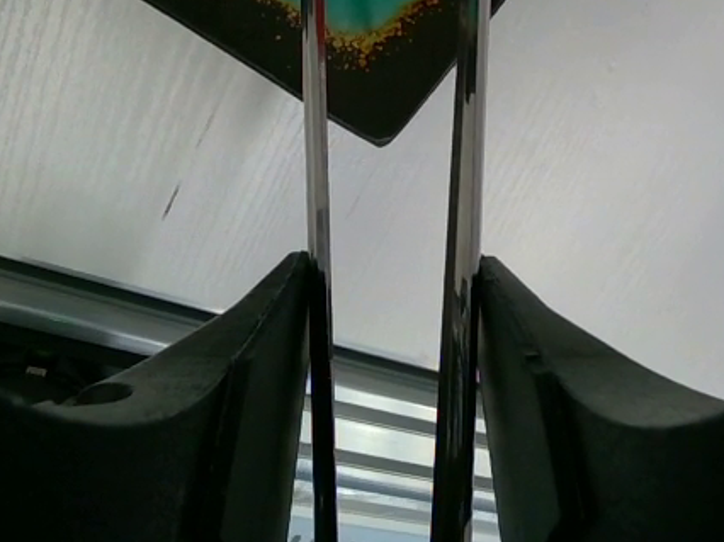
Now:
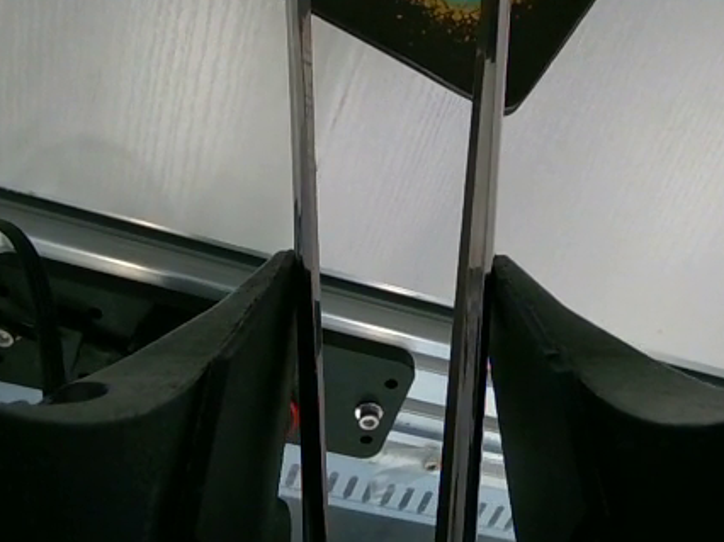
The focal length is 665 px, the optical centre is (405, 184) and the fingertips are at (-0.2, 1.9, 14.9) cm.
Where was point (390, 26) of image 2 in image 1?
[268, 47]
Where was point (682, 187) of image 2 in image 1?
[541, 223]
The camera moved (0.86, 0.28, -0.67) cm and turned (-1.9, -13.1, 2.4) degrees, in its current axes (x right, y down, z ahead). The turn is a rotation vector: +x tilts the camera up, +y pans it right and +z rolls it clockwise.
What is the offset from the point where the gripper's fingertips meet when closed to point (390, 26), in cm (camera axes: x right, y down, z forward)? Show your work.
Same point in image 1: (268, 47)
Lens distortion: small
Corrected for the turn = (268, 47) rotated by (1.9, 13.1, -2.4) degrees = (416, 30)
Shift in x = 416 - 390 = 26 px
Pixels from centre = 416 - 405 = 11 px
Depth = (focal length * move right - pixels from centre * move ahead) / shift = (665 * 0.86 - 11 * (-0.67)) / 26 = (571.9 - (-7.37)) / 26 = 579.27 / 26 = 22.3 cm
Right of the camera = (x - centre x) * depth / focal length = (390 - 405) * 22.3 / 665 = -0.5 cm
Down from the camera = (y - centre y) * depth / focal length = (26 - 184) * 22.3 / 665 = -5.3 cm
From the fingertips = (right, down, depth) - fingertips = (-0.5, -5.3, 22.3) - (-0.2, 1.9, 14.9) = (-0.3, -7.2, 7.4) cm
Between the fingers? no
